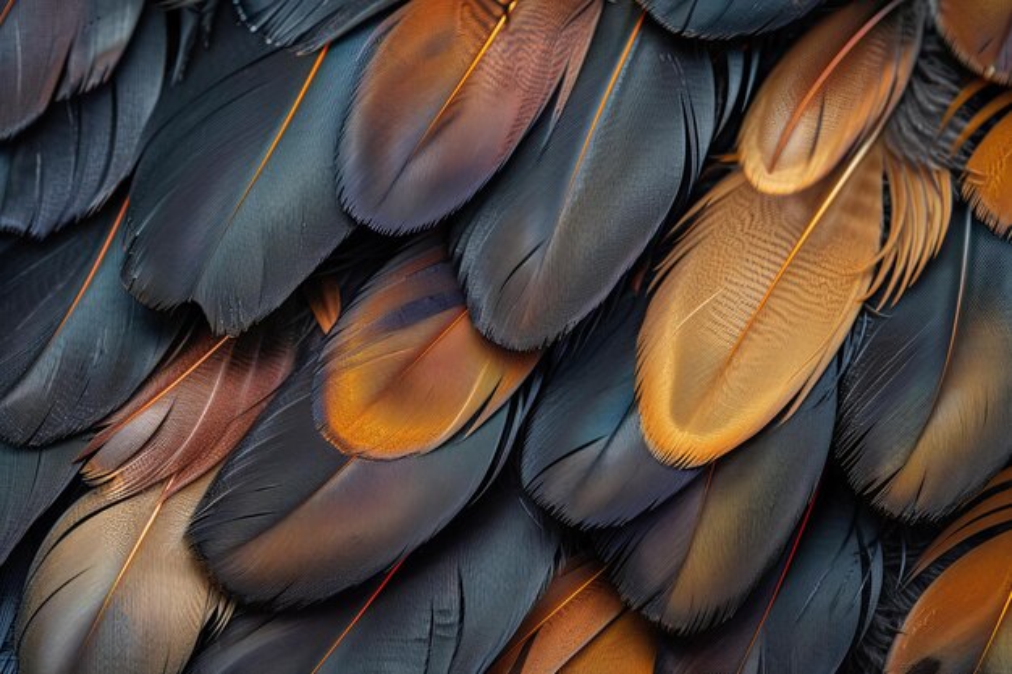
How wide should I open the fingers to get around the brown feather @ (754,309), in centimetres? 2.4 centimeters
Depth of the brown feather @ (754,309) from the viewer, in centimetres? 22.0 centimeters
